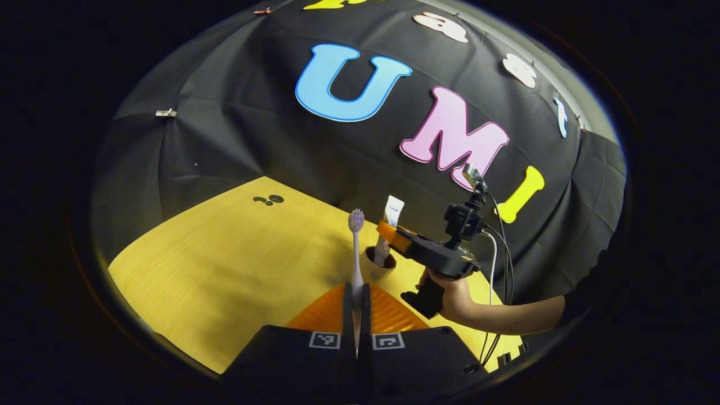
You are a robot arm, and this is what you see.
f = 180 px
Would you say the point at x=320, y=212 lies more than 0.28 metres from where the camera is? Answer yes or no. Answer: Yes
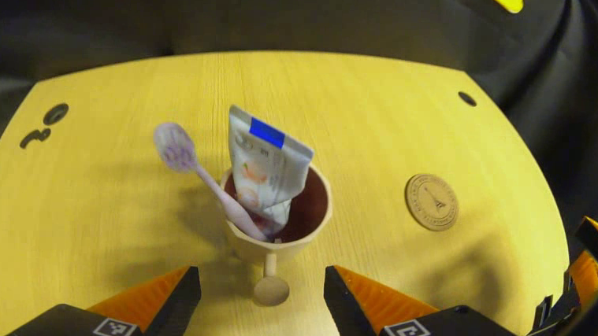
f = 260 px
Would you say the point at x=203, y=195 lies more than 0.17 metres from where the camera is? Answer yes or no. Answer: Yes
